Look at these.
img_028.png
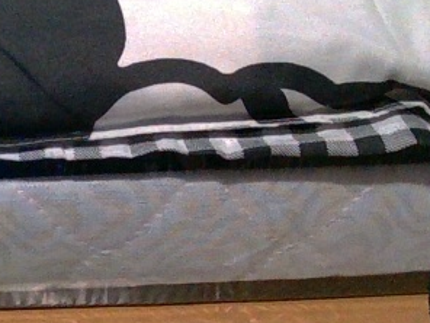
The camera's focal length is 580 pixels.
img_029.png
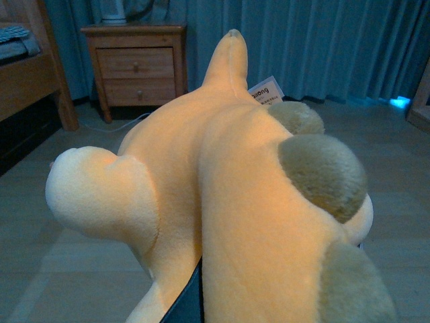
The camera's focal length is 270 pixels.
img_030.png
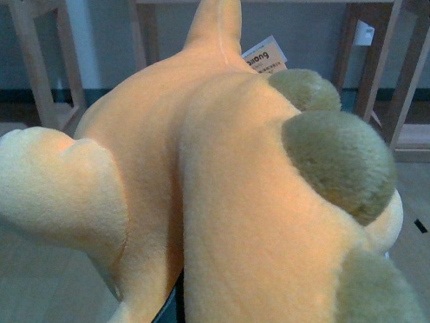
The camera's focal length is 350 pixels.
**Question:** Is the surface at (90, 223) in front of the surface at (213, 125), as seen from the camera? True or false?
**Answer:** false

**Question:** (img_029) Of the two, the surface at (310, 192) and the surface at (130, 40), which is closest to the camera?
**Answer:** the surface at (310, 192)

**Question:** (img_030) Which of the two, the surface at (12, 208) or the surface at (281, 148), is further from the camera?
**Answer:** the surface at (12, 208)

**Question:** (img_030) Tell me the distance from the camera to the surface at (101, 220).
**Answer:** about 11.3 centimeters

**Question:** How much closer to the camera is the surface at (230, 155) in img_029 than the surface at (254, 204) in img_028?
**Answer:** 14.5 centimeters

